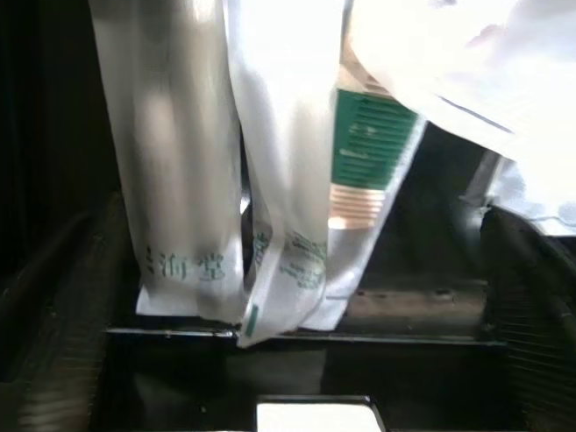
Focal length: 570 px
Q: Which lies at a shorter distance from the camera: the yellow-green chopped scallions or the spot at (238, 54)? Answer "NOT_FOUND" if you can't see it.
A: NOT_FOUND
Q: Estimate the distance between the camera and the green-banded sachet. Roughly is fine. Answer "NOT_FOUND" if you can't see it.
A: 165 mm.
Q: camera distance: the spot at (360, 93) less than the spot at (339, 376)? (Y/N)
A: Y.
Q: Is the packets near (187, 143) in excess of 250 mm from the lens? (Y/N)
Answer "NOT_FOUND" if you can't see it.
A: N.
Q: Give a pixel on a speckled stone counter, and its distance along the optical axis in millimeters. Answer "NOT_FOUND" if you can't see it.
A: NOT_FOUND
